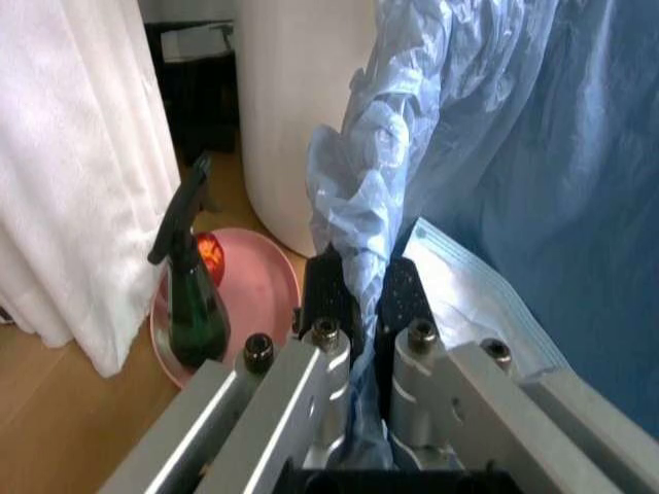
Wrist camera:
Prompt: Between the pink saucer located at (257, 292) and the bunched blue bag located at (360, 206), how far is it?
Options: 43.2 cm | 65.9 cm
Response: 43.2 cm

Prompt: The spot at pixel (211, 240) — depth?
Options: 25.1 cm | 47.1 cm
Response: 47.1 cm

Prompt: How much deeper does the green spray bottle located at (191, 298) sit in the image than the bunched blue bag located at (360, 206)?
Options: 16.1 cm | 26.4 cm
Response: 26.4 cm

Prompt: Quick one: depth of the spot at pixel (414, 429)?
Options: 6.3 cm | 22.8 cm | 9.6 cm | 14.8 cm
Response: 9.6 cm

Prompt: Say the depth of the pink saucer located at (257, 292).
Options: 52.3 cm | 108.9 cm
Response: 52.3 cm

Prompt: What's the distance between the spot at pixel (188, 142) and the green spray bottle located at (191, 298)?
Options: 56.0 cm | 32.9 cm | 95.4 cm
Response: 32.9 cm

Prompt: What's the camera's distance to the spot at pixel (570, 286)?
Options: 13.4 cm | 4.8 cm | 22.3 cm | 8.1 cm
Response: 22.3 cm

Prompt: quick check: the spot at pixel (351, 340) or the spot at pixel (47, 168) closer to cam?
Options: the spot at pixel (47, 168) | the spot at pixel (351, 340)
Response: the spot at pixel (351, 340)

